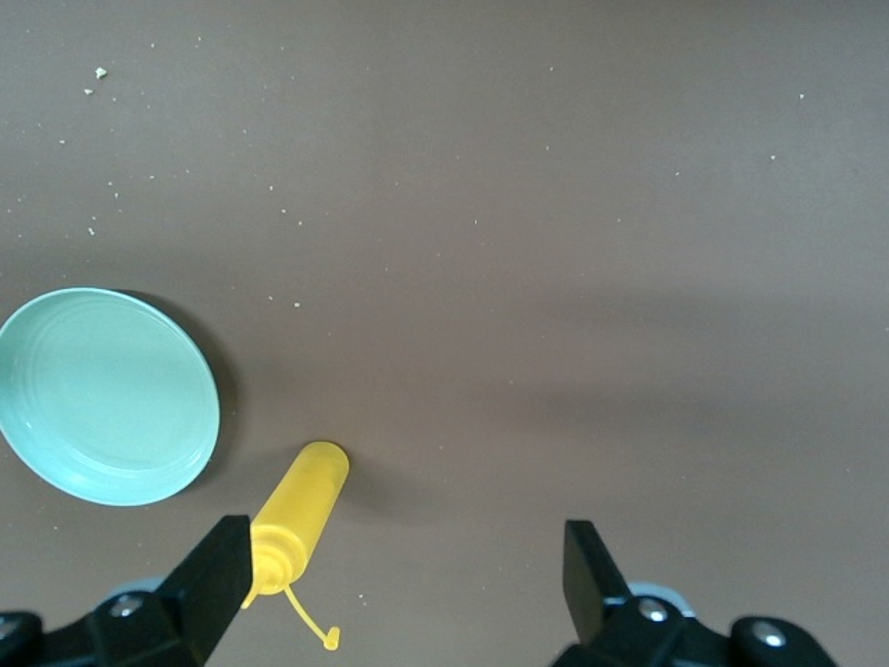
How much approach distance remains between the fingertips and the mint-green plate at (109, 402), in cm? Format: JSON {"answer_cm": 31.4}
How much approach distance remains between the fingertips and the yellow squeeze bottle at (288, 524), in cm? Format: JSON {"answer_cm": 19.4}
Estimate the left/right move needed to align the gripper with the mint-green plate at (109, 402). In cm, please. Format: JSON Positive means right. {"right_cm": -29.0}
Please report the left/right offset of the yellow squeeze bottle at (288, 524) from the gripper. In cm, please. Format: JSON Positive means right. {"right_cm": -9.7}
